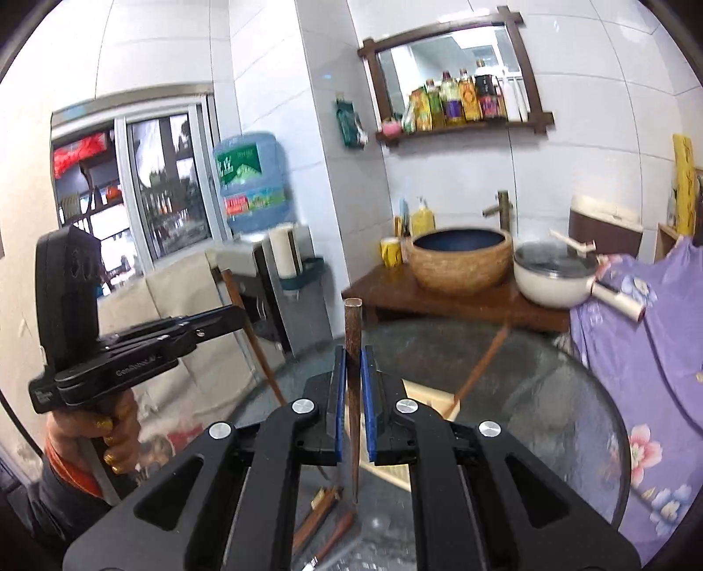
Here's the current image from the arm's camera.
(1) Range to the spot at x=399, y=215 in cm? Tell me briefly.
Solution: Maybe 125 cm.
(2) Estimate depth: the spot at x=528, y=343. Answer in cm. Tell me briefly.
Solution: I'd say 53 cm.
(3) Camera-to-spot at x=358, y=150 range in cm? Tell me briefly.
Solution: That's 104 cm.
